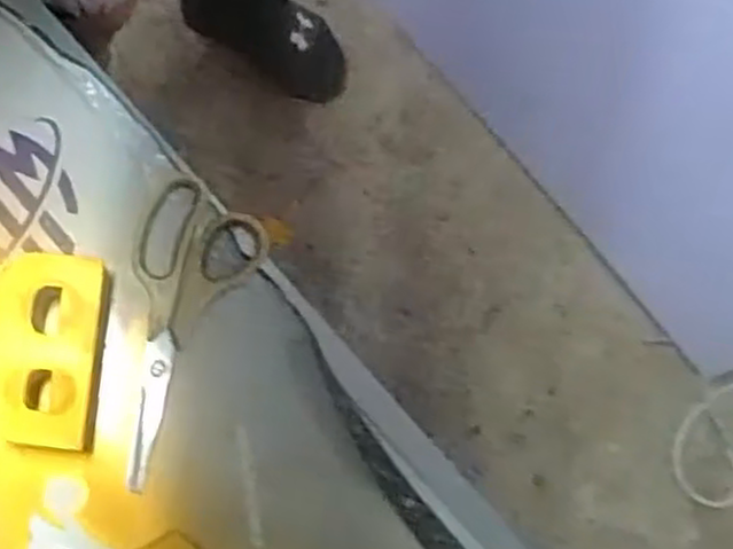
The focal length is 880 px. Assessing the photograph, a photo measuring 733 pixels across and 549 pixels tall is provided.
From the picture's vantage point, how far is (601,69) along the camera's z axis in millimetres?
1291

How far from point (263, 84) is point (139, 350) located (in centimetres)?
90.2

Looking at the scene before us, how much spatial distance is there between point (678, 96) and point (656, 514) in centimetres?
58.8

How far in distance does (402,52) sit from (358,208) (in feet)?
0.778

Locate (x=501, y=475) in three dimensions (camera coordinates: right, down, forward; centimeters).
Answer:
(18.4, 29.4, 134.2)

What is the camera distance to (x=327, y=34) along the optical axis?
1.359m

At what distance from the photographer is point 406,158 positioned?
1397mm

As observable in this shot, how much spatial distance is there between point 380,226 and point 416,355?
20.6 centimetres

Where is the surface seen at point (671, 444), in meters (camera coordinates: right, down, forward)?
(0.427, 0.252, 1.408)

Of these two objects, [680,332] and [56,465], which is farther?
[680,332]

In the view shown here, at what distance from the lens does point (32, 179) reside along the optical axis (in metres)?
0.523

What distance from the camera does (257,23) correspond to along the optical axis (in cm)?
134.6

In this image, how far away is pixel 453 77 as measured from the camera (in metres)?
1.380

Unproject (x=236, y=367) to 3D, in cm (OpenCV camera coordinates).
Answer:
(-8.0, 5.6, 52.6)

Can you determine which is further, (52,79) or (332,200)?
(332,200)

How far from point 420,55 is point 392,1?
3.59 inches

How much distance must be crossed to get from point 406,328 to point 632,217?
348mm

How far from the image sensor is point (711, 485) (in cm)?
139.7

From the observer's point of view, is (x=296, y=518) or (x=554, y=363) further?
(x=554, y=363)

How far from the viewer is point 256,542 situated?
513mm

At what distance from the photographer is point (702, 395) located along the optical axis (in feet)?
4.637
